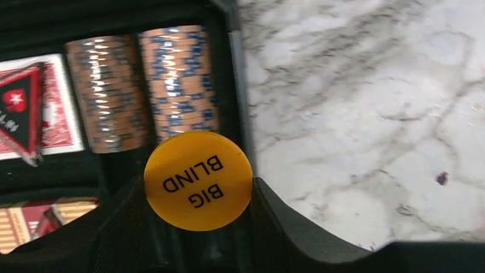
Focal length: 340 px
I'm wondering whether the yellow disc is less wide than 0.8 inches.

No

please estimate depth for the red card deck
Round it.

9 inches

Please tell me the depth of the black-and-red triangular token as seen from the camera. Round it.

9 inches

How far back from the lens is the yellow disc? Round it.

6 inches

